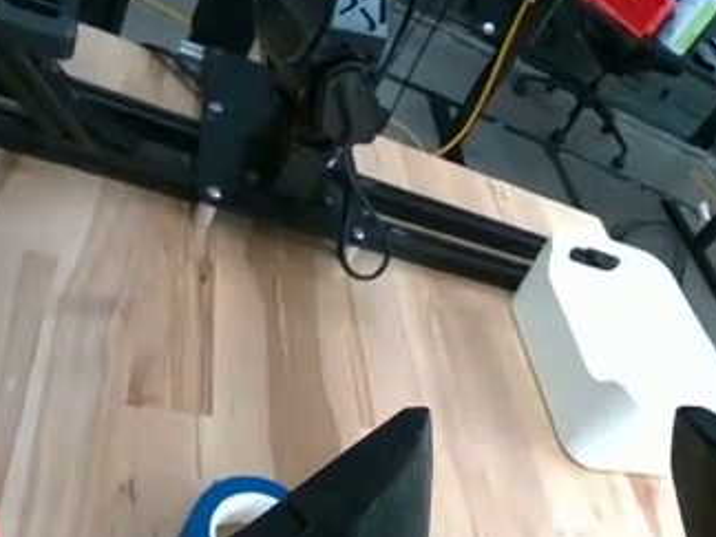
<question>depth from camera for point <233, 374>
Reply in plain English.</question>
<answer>In this image, the depth of point <233, 374> is roughly 43 cm.</answer>
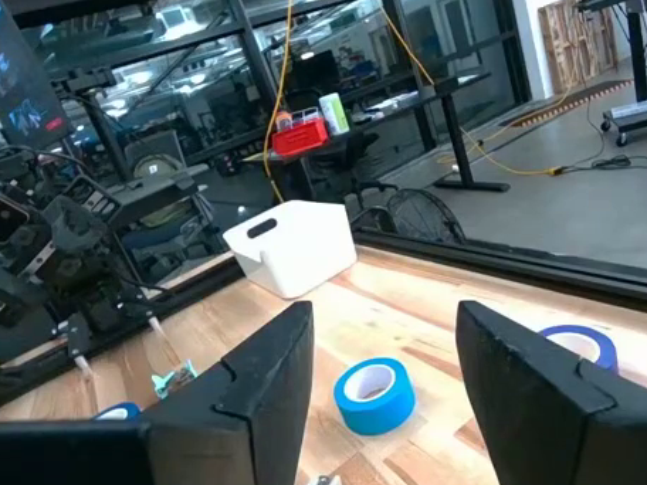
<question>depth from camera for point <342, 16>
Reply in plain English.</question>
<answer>In this image, the depth of point <342, 16> is roughly 397 cm.</answer>
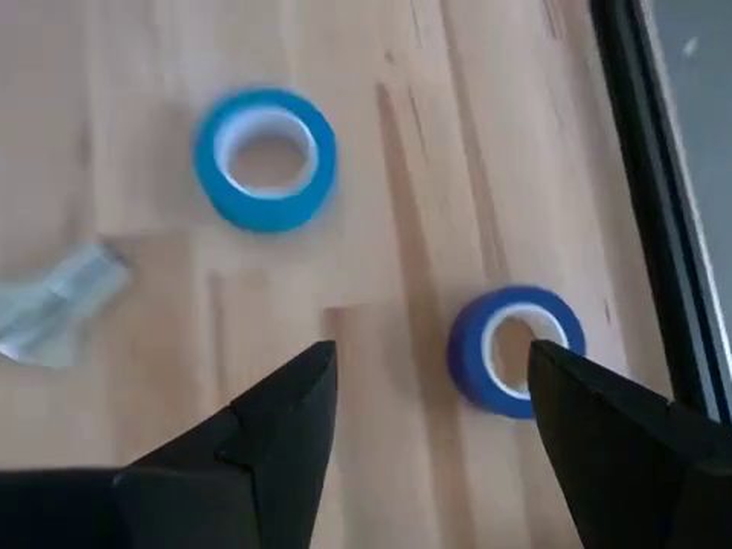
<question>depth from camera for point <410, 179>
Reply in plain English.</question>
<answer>In this image, the depth of point <410, 179> is roughly 24 cm.</answer>
